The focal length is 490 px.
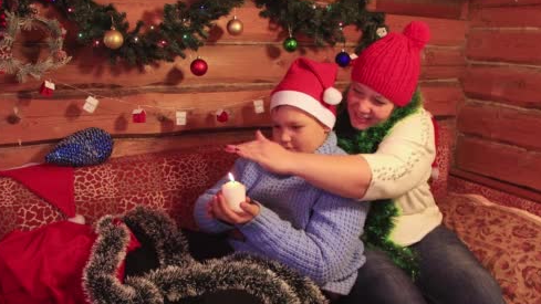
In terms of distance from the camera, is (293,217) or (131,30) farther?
(131,30)

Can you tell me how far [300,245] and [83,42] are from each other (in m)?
1.15

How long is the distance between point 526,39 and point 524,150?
0.63 meters

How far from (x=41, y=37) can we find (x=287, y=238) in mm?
1275

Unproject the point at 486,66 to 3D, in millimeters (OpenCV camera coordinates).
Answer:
(1314, -519, 3045)

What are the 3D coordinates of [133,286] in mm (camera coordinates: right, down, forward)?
(-386, 380, 1361)

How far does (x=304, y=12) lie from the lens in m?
2.31

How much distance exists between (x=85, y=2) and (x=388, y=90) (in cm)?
117

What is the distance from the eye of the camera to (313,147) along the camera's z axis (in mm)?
1626

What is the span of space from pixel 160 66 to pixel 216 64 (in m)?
0.27

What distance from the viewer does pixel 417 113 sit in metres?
1.73

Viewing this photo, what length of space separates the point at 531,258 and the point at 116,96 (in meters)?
1.83

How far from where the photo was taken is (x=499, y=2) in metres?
2.93

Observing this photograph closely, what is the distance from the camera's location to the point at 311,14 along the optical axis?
2.33 meters

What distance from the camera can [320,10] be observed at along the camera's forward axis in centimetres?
236

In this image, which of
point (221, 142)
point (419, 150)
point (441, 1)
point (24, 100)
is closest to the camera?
point (419, 150)

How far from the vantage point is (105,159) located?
6.46 feet

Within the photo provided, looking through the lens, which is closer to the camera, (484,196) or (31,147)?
(31,147)

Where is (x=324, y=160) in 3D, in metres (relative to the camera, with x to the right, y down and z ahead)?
(0.16, 0.03, 1.42)

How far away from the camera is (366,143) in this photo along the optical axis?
1.73 m

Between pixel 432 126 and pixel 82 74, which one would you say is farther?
pixel 82 74

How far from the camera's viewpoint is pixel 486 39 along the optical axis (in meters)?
3.02

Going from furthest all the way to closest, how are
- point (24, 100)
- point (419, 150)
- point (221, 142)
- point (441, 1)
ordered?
point (441, 1) → point (221, 142) → point (24, 100) → point (419, 150)
